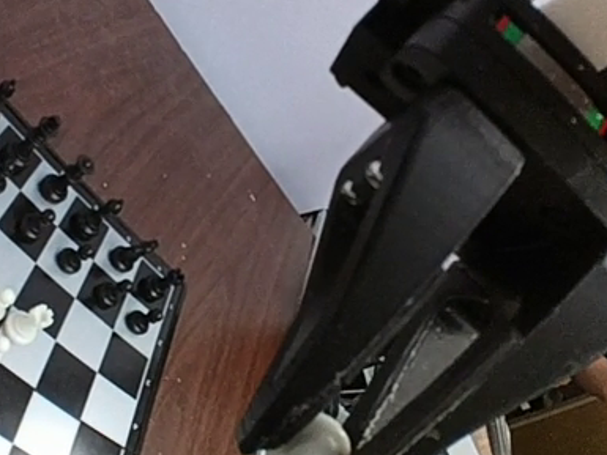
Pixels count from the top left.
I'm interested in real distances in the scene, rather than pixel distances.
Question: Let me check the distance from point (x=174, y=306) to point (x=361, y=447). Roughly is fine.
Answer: about 28 cm

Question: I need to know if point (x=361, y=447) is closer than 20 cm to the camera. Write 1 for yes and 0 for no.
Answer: 1

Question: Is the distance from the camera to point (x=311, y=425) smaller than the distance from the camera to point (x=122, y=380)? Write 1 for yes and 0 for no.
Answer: 1

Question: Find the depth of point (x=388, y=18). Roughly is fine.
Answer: about 10 cm

